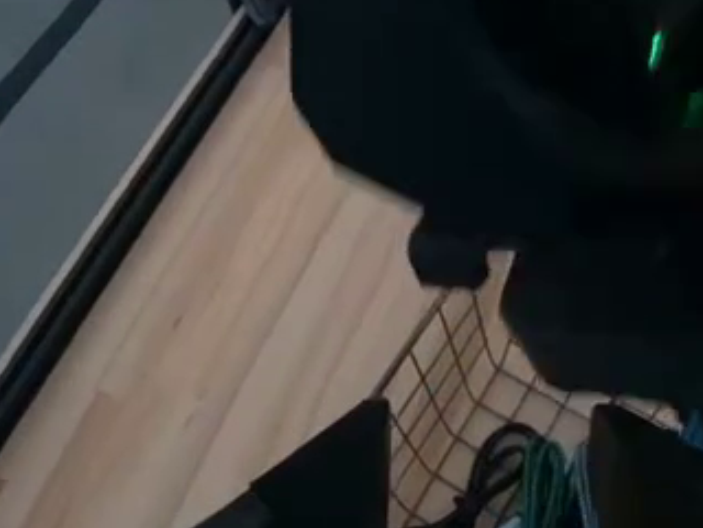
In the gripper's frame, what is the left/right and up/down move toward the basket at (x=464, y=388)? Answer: right 0.7 cm; down 15.8 cm
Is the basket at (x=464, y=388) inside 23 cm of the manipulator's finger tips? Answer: nope
